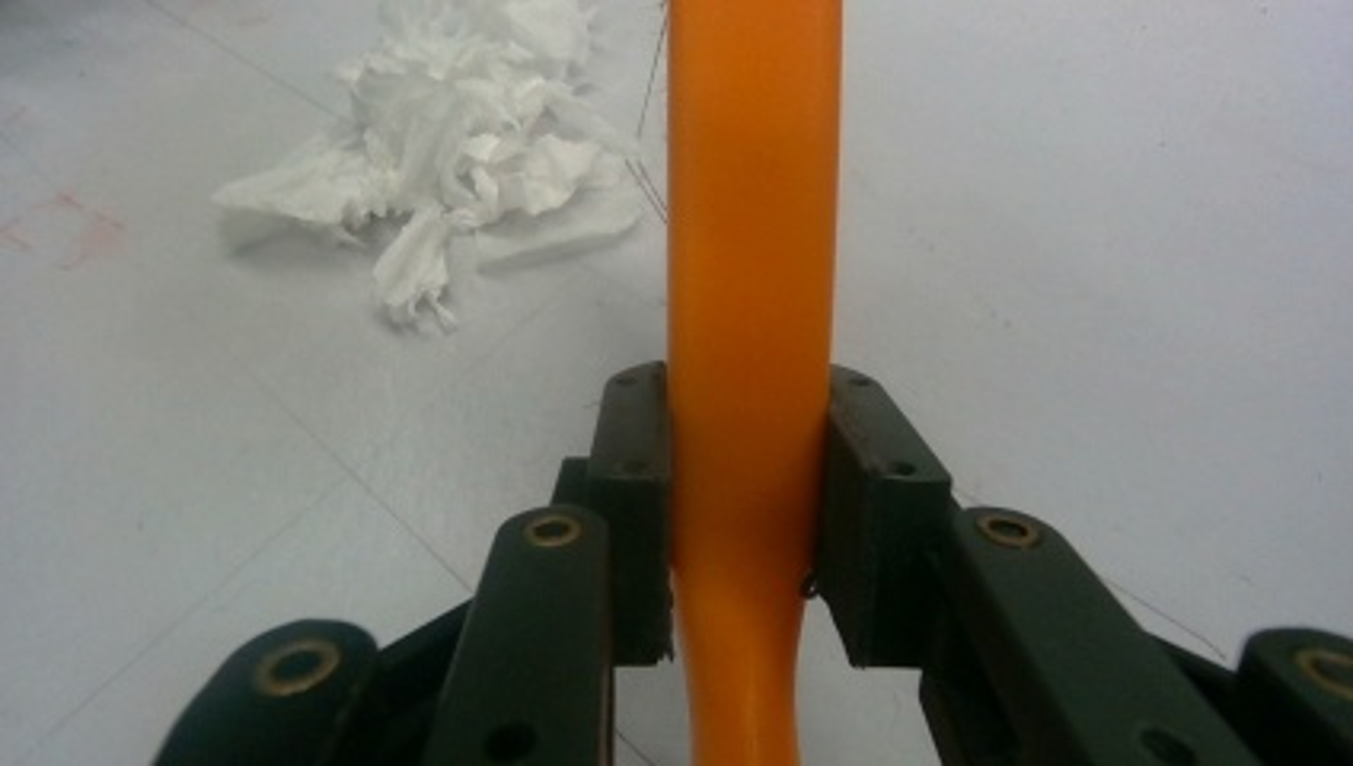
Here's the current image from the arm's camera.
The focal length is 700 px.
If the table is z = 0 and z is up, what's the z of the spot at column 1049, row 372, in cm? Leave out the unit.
0.0
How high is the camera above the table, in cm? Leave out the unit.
16.0
